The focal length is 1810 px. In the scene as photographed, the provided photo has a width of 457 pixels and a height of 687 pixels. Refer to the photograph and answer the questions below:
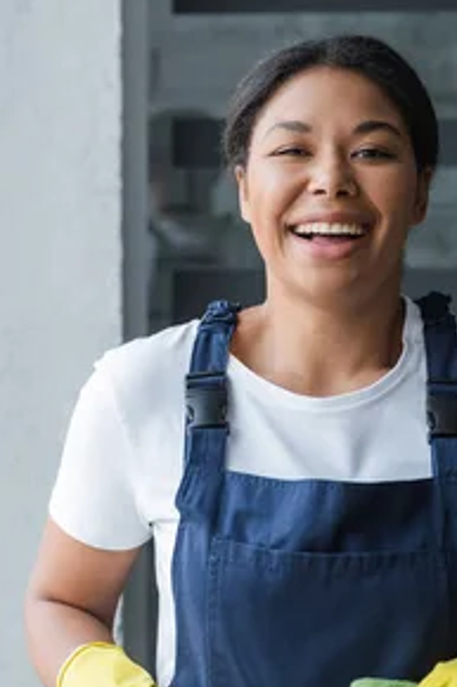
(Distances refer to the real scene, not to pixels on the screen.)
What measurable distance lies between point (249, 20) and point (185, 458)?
89 cm

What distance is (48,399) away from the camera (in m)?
2.20

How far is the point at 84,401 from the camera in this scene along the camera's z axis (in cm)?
167

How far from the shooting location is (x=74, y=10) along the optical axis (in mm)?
2179

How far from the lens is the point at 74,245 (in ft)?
7.18

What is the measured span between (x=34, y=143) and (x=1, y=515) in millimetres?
453

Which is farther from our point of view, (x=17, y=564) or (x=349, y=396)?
(x=17, y=564)

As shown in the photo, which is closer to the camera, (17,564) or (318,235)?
(318,235)

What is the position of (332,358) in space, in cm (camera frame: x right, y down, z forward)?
(9, 1, 164)

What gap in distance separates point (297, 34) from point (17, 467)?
0.67 m

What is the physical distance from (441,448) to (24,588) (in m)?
0.79

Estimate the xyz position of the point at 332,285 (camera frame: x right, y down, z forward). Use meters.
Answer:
(0.09, -0.05, 1.58)

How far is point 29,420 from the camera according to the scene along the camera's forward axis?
2.20 metres

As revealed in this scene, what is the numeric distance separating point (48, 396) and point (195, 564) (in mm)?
666

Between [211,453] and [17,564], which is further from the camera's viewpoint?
[17,564]

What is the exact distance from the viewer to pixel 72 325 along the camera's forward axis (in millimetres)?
2191

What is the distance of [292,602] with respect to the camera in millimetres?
1530

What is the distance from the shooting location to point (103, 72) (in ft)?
7.17

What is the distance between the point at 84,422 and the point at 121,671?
0.23m

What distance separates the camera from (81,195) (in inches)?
86.1

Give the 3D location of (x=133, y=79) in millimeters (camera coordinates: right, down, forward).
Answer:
(-119, -332, 2282)
